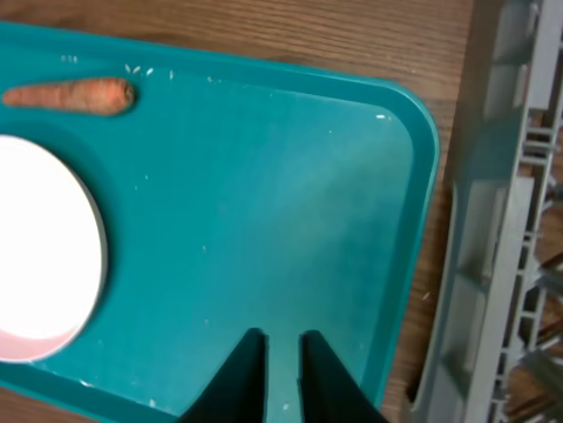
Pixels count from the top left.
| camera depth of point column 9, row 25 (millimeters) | 303 |
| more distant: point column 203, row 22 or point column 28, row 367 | point column 28, row 367 |
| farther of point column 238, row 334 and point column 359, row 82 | point column 238, row 334 |
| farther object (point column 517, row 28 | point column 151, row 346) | point column 151, row 346 |
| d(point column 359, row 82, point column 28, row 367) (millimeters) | 367 |
